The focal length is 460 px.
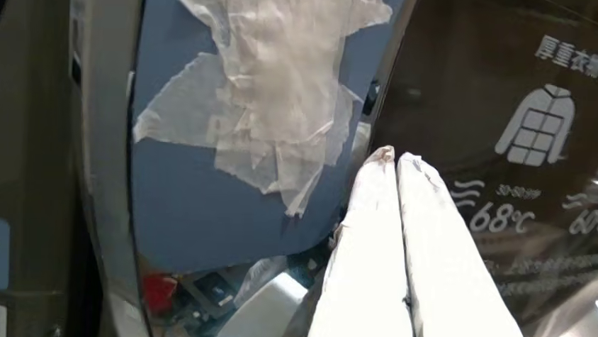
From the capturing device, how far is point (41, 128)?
20.71 inches

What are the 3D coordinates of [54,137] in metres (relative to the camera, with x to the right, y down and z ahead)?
(-0.256, -0.031, 0.533)

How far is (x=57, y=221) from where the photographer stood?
1.849ft

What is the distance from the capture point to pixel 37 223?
21.99 inches

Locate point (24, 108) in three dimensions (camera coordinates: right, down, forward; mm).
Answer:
(-277, -60, 517)

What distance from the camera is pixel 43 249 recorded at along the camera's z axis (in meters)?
0.57

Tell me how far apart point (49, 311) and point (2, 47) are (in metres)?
0.31

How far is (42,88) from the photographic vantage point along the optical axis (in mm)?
514

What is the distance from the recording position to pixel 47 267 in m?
0.58

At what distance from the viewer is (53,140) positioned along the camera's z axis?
1.750 ft

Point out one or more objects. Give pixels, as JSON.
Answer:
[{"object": "dryer door", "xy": [572, 115]}]

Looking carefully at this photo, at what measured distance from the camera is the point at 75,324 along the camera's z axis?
625 mm
